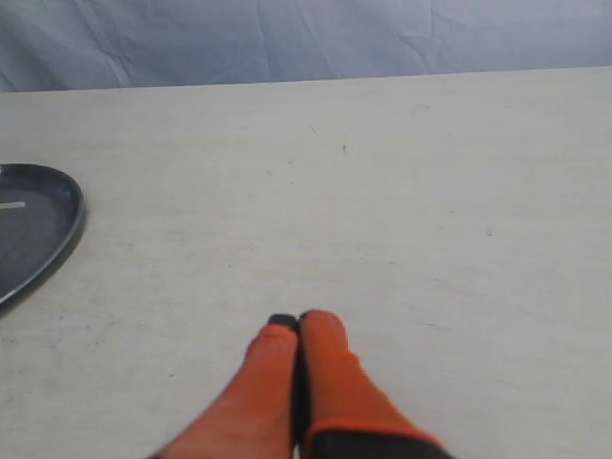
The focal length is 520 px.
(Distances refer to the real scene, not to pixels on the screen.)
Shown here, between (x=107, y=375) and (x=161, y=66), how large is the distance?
61.8 cm

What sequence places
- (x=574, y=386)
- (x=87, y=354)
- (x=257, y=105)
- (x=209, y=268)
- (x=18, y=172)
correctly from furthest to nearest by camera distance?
(x=257, y=105) → (x=18, y=172) → (x=209, y=268) → (x=87, y=354) → (x=574, y=386)

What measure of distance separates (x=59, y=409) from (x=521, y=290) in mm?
297

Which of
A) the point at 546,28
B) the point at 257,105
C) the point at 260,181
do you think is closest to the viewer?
the point at 260,181

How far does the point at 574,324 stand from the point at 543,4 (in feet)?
1.629

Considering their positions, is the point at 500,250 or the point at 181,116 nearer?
the point at 500,250

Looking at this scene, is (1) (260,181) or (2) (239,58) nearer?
(1) (260,181)

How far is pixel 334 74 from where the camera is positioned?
30.31 inches

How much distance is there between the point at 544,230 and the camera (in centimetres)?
38.3

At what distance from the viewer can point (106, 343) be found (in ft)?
1.151

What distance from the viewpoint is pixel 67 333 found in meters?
0.362

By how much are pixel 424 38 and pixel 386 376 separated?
21.48 inches

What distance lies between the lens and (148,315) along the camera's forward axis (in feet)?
1.201

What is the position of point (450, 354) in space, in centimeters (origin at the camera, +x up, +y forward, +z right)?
(-7.4, 31.0, 8.5)

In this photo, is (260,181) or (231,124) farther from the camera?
(231,124)

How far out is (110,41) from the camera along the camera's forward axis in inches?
32.17

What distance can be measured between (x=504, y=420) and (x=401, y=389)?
0.054 m

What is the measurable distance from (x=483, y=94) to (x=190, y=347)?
0.414 metres

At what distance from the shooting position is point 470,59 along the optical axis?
0.716 meters

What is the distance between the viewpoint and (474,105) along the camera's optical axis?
1.789 feet

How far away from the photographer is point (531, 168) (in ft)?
1.460

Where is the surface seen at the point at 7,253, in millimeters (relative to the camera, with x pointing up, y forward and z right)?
(-20, 441, -253)

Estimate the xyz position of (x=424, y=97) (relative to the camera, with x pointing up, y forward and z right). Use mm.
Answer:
(147, 575, 133)
